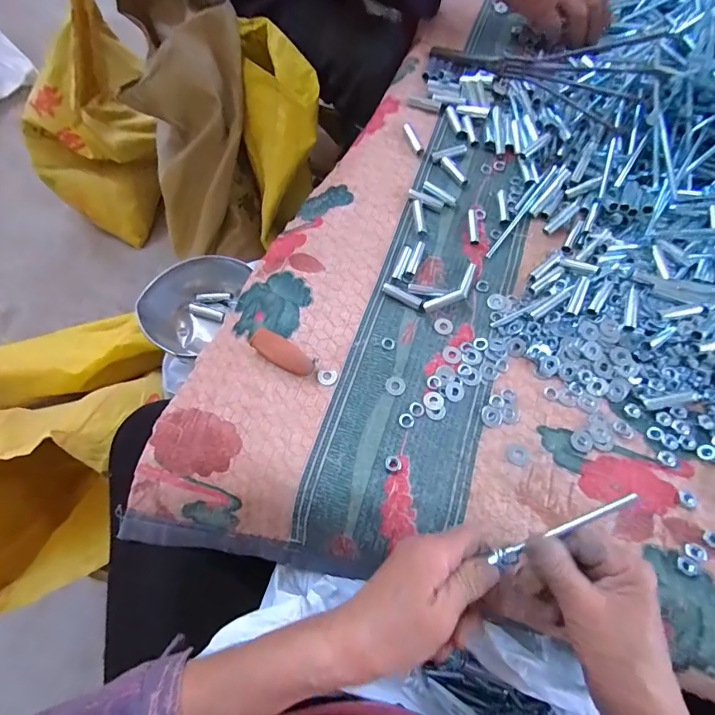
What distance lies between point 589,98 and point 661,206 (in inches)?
6.55

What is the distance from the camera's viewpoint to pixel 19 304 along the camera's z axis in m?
1.014

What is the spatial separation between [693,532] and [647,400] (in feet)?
0.375

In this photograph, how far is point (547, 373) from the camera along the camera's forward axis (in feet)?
1.365

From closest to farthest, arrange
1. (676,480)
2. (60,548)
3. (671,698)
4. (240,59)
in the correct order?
(671,698)
(676,480)
(60,548)
(240,59)

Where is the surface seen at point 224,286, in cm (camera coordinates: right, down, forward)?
(-17.2, -9.1, 55.6)

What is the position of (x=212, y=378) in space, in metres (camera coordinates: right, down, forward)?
(-0.145, 0.021, 0.431)

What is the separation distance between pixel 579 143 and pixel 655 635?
495 mm

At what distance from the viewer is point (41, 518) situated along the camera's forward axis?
2.133ft

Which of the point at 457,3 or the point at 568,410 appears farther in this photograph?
the point at 457,3

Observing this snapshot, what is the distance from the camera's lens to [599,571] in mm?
279

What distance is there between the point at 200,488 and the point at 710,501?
0.445m

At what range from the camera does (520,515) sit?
1.188ft

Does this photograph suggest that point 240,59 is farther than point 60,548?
Yes

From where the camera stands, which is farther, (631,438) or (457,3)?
(457,3)

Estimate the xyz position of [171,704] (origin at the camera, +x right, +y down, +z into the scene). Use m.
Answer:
(-0.112, 0.208, 0.258)

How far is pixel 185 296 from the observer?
1.745 feet

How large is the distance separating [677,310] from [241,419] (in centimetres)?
42.7

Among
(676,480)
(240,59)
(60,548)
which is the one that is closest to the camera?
(676,480)

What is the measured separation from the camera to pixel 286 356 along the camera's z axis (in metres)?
0.404

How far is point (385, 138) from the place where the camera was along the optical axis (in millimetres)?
530

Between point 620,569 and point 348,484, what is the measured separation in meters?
0.203

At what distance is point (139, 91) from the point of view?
0.710m
